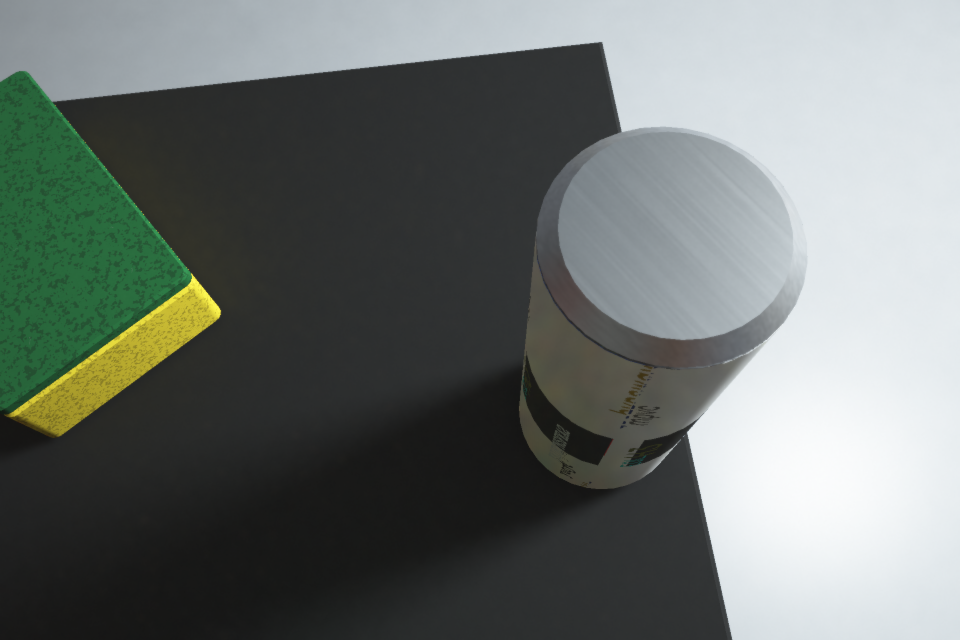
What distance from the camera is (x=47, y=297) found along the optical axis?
0.262 meters

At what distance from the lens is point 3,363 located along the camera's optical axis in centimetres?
25.4

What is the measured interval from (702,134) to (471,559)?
15.8 centimetres

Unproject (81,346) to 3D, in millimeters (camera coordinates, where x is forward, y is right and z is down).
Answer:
(256, -124, 8)

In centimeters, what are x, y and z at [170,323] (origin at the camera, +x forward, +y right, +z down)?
(27.8, -10.4, 0.1)

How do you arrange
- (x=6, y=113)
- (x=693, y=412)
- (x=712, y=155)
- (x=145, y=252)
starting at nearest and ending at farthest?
(x=712, y=155) < (x=693, y=412) < (x=145, y=252) < (x=6, y=113)

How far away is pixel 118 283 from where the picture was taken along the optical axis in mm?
264

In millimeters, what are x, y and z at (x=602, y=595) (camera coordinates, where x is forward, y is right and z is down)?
(261, 39, 87)

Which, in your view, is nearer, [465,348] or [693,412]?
[693,412]

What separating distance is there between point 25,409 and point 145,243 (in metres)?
0.063

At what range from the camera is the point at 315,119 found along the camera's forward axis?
33.0cm

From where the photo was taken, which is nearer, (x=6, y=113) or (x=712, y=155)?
(x=712, y=155)

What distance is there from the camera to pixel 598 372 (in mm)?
167

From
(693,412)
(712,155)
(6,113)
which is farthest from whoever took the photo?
(6,113)

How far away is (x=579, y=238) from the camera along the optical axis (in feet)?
0.520

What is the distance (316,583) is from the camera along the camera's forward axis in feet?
0.867

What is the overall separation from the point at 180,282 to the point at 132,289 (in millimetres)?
15

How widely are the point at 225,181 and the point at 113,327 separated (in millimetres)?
85

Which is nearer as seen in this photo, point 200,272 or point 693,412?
point 693,412

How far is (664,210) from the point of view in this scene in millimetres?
160

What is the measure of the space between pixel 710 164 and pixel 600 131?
0.167 metres

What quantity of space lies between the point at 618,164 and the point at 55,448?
222mm

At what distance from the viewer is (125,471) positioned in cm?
27.9
